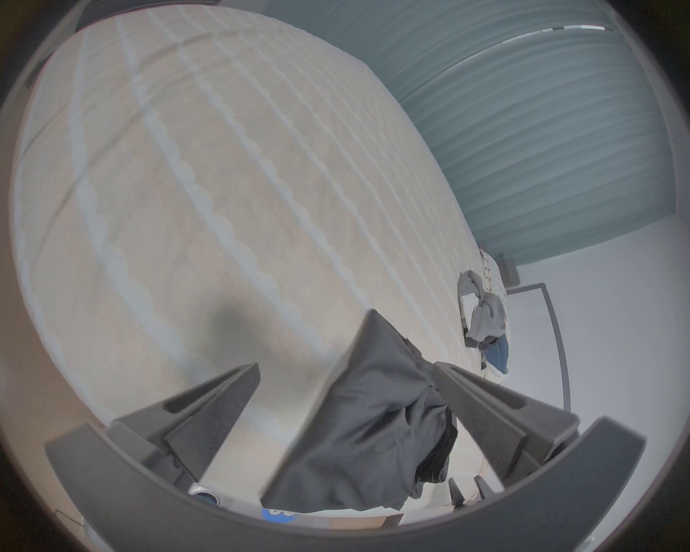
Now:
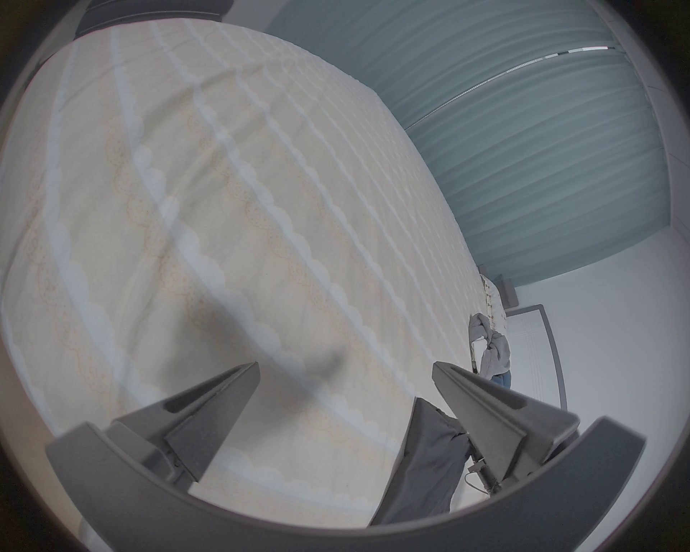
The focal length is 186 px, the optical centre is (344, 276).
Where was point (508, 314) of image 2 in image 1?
[508, 291]
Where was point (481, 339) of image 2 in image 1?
[471, 295]
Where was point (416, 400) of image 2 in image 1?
[369, 312]
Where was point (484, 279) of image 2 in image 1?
[483, 253]
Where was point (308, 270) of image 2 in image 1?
[240, 140]
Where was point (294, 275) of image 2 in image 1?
[225, 140]
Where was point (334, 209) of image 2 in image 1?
[283, 114]
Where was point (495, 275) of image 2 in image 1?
[496, 253]
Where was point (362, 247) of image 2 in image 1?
[307, 144]
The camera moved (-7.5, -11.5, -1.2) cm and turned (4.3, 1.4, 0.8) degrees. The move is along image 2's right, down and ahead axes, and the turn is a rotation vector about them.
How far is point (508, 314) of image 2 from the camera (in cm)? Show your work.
In image 1: (508, 291)
Lens distortion: too large to triangulate
Depth by eye ≈ 127.0 cm
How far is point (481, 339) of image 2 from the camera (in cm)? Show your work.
In image 1: (471, 295)
Lens distortion: too large to triangulate
Depth by eye ≈ 50.6 cm
